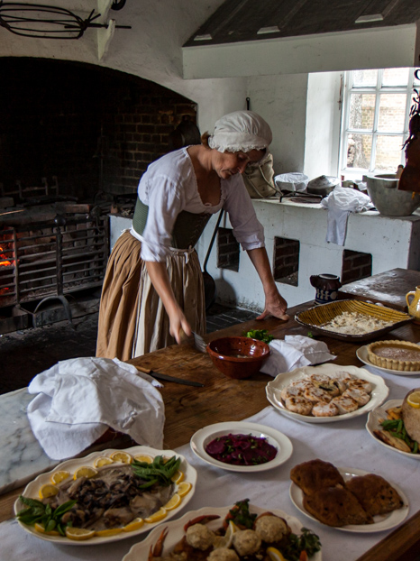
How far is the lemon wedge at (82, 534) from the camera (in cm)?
127.3
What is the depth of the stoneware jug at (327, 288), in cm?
280.5
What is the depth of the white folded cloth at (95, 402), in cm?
167.3
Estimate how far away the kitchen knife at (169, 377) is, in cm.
202.3
